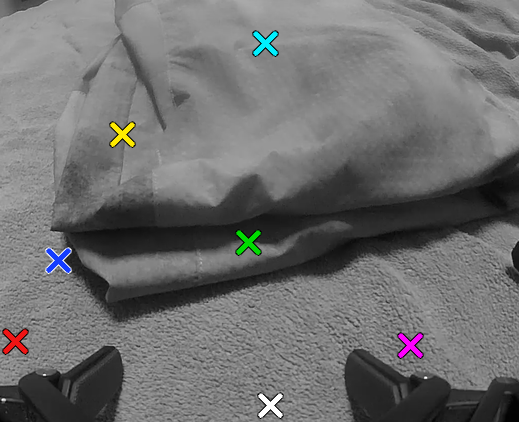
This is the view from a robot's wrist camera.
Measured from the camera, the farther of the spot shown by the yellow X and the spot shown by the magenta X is the spot shown by the yellow X.
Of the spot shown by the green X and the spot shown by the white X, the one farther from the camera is the spot shown by the green X.
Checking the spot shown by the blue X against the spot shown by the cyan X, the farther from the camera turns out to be the spot shown by the cyan X.
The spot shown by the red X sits 149 millimetres from the camera.
